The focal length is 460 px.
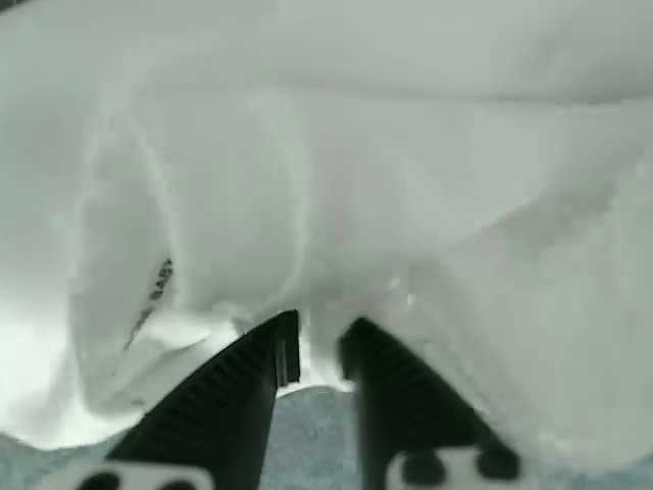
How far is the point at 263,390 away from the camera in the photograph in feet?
0.422

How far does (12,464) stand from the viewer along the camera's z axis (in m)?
0.148

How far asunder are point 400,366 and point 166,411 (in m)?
0.063

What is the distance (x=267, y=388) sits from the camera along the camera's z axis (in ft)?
0.435

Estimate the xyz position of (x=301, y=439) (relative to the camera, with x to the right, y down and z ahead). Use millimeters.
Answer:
(-8, 65, 155)

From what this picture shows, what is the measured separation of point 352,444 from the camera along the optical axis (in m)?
0.157

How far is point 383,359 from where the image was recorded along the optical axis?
0.448 ft

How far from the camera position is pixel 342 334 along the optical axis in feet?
0.513

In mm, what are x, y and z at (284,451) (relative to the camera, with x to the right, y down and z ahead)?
(-14, 70, 156)

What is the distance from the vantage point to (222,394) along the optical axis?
12.0 cm

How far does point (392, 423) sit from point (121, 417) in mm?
92

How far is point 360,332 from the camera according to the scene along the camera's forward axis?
15.3 centimetres

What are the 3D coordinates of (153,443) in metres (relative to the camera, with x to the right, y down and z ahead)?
(-0.038, 0.044, 0.103)

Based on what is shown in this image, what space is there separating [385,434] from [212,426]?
0.041 meters

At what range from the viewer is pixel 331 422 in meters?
0.153

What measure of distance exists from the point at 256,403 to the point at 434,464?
0.161ft

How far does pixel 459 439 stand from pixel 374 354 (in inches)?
1.64
